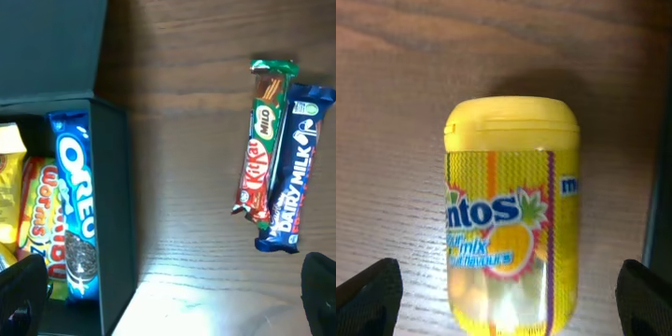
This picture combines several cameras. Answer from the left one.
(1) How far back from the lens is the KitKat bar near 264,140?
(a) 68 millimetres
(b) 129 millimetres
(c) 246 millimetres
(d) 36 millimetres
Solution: c
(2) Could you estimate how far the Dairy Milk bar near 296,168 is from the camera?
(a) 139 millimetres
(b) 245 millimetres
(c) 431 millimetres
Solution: b
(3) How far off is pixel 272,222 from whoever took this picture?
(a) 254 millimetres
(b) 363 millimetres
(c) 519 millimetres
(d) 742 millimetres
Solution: a
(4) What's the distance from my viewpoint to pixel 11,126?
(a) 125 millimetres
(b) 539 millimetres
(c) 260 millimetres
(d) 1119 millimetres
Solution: c
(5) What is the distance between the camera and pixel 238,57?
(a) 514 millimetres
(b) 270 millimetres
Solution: b
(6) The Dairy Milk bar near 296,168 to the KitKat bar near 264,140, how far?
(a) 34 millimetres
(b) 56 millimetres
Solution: a
